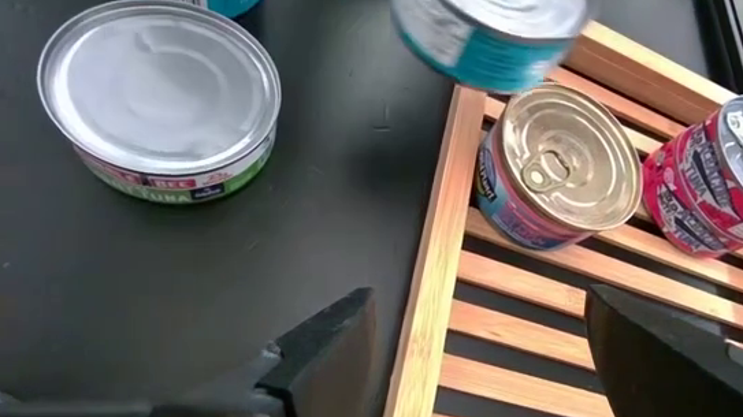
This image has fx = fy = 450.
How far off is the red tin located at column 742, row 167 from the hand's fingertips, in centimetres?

23.0 centimetres.

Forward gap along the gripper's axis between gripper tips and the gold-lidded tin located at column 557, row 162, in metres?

0.137 metres.

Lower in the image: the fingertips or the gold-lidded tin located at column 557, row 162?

The fingertips.

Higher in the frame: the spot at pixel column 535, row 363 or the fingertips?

The fingertips.

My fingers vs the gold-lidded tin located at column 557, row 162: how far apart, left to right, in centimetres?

Right by 5.8 centimetres.

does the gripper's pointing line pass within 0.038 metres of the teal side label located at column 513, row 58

No.

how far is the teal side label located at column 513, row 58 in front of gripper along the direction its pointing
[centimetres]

10.6 centimetres.

